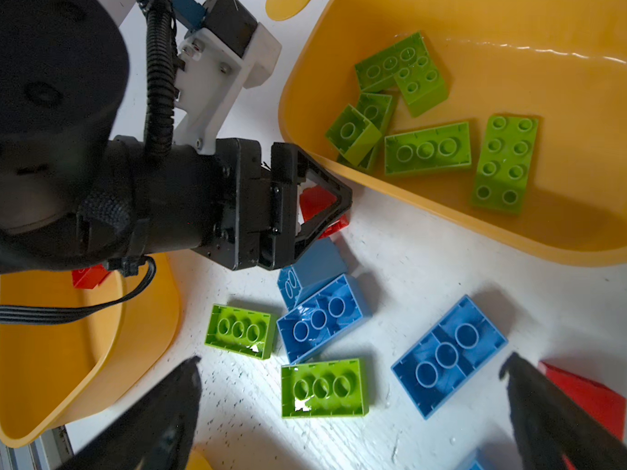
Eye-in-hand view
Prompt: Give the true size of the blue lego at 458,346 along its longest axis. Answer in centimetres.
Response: 6.3 cm.

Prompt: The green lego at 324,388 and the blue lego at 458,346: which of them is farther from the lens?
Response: The green lego.

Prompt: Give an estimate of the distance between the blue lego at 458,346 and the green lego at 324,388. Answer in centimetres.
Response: 10.0 cm.

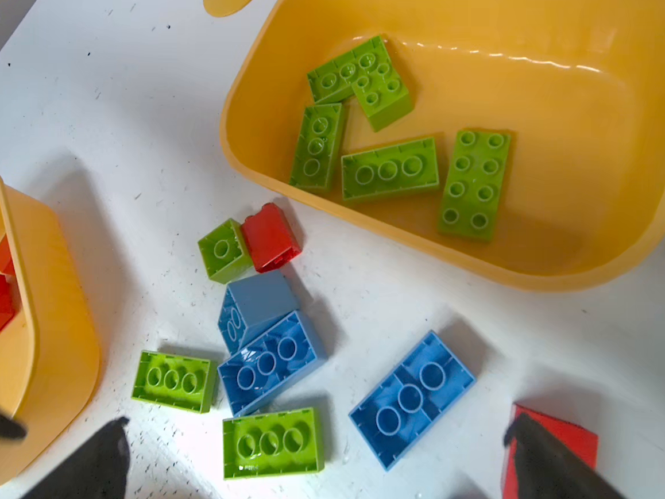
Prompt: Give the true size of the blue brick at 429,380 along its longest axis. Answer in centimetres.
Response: 6.3 cm.

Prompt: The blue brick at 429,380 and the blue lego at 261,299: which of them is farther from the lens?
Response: The blue lego.

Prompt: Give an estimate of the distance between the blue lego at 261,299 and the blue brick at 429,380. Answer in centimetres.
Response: 11.0 cm.

